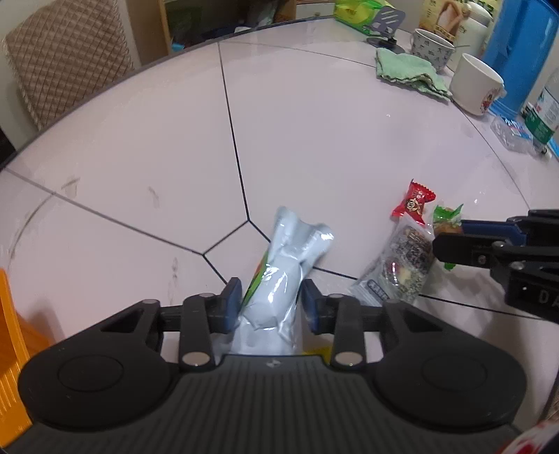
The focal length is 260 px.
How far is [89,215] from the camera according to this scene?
0.652ft

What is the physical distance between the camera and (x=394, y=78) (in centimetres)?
32.0

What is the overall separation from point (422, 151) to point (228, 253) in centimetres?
23.8

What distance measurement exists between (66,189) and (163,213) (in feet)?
0.44

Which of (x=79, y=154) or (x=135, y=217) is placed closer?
(x=135, y=217)

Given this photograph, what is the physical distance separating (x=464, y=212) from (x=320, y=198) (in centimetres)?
15.7

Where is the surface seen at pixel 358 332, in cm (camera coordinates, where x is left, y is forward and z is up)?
(-2.6, 7.2, -3.5)

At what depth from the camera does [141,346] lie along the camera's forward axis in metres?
0.06

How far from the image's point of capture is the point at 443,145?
0.871ft

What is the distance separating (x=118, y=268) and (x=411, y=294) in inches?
8.47

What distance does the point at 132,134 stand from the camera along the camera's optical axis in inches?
10.00

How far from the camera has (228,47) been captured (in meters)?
0.38

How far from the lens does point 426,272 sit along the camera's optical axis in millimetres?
158

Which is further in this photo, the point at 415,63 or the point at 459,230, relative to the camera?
the point at 415,63

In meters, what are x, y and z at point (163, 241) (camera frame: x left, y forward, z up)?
(0.085, 0.190, -0.017)

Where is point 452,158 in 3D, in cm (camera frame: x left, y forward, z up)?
(-21.8, 25.4, 7.5)

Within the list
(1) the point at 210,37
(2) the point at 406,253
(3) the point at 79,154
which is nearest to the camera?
(2) the point at 406,253

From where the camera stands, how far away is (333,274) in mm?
181

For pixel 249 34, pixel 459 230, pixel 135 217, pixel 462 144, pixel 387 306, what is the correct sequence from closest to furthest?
pixel 387 306
pixel 459 230
pixel 135 217
pixel 462 144
pixel 249 34

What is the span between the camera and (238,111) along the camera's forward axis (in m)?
0.27

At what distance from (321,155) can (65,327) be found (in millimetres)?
276

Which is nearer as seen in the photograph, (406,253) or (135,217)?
(406,253)

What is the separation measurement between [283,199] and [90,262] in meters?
0.17
